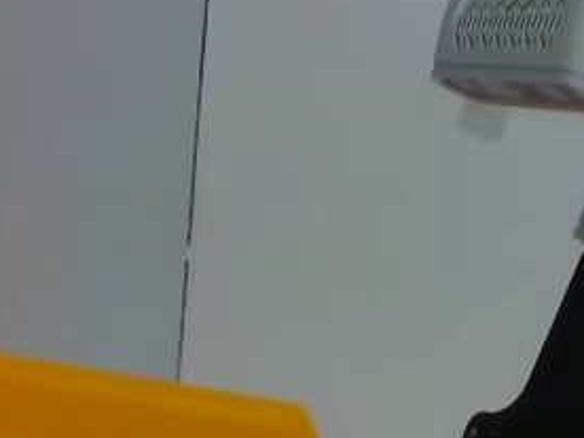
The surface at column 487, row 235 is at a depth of 81.9 cm.
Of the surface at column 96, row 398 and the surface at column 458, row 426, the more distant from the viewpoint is the surface at column 458, row 426.
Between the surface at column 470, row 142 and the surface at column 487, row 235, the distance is 6.0 cm.
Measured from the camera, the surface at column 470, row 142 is 82.1 cm away.
